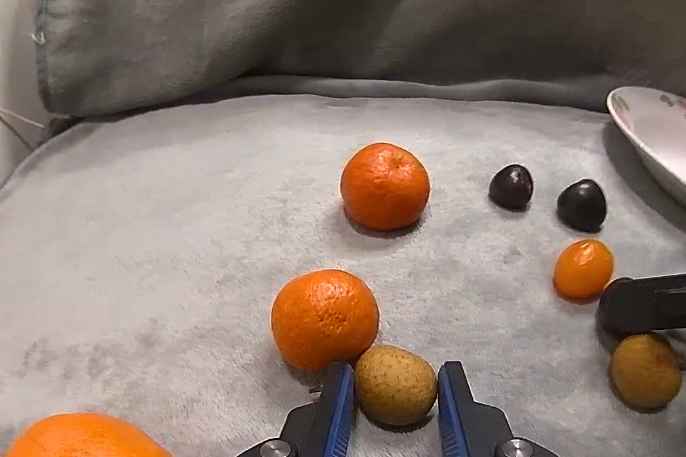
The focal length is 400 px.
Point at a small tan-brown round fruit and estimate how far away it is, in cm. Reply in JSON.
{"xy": [395, 387], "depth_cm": 11.4}
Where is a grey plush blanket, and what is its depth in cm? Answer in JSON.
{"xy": [141, 241], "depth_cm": 17.5}
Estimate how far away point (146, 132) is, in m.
0.25
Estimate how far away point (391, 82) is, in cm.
28.7
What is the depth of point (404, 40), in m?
0.27
